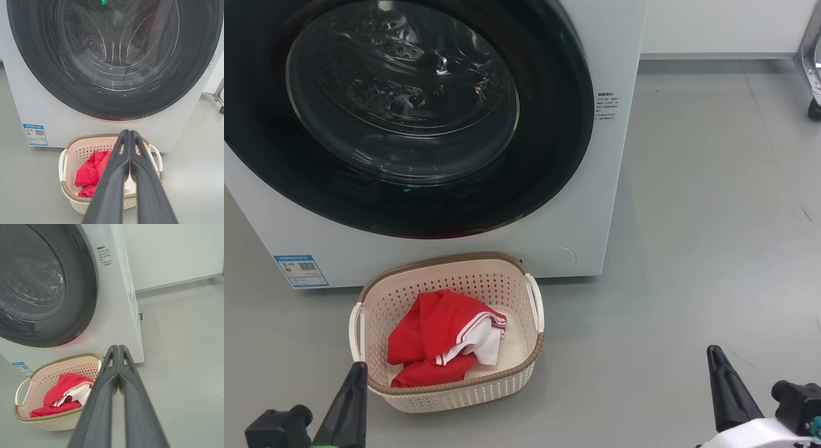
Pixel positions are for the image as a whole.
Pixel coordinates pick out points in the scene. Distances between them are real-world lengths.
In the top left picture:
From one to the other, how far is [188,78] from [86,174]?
38.8cm

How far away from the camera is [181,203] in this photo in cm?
48.9

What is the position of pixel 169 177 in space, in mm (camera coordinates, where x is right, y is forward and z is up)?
(219, 565, -248)

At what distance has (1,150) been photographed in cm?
59.9

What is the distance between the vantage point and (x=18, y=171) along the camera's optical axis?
21.22 inches

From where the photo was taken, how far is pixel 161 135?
0.560 metres

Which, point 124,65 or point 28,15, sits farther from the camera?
point 124,65

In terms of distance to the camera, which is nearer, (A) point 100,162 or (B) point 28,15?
(B) point 28,15

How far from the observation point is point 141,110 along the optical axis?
1.443 feet

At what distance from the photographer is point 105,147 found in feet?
1.762

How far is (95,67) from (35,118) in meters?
0.254

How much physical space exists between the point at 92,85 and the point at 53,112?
15.6 centimetres

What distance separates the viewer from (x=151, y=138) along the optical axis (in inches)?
22.45

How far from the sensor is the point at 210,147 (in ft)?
2.382

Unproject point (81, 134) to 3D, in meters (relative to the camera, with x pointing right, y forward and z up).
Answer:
(-0.103, 0.557, -0.080)

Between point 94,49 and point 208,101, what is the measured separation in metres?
1.085

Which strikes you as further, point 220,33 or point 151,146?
point 151,146
